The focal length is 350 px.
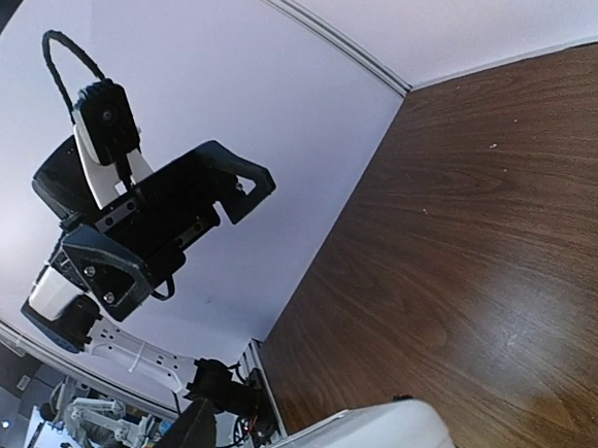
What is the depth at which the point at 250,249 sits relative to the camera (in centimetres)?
77.4

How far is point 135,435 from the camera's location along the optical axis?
1.149 m

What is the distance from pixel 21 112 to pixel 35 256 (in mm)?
335

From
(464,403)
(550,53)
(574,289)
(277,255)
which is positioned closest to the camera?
(574,289)

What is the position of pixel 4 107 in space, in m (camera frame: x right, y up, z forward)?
(-0.678, 0.273, 0.577)

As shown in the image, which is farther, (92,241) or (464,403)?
(464,403)

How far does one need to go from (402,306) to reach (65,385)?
0.865 metres

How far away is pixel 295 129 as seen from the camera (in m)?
0.765

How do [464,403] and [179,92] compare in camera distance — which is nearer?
[464,403]

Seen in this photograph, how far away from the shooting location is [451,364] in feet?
1.047

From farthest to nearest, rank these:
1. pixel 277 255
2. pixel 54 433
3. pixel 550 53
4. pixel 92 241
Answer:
pixel 54 433, pixel 277 255, pixel 550 53, pixel 92 241

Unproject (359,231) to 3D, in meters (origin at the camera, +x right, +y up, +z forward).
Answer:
(0.112, -0.013, 0.643)

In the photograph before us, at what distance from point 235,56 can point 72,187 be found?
56.8cm

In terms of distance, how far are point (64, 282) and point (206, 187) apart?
0.826ft

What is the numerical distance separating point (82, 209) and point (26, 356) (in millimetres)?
796

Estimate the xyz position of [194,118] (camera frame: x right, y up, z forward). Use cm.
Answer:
(-22.3, 22.5, 70.5)

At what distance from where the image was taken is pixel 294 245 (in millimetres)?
799

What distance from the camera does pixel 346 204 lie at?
0.760 metres

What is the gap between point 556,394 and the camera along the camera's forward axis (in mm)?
204

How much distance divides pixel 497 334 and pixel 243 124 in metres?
0.632

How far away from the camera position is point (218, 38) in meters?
0.691

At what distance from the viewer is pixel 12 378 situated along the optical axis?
2.081ft

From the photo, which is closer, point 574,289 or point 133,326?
point 574,289
